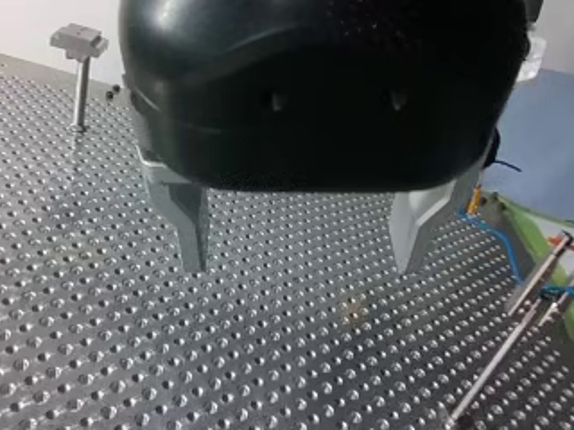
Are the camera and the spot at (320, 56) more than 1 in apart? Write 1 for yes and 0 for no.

1

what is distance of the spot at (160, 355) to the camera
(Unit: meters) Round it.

0.37 m.

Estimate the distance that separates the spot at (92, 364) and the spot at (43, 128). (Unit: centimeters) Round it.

34 cm.

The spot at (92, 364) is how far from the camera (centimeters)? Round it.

34 cm.

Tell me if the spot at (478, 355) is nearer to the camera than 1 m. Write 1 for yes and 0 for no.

1

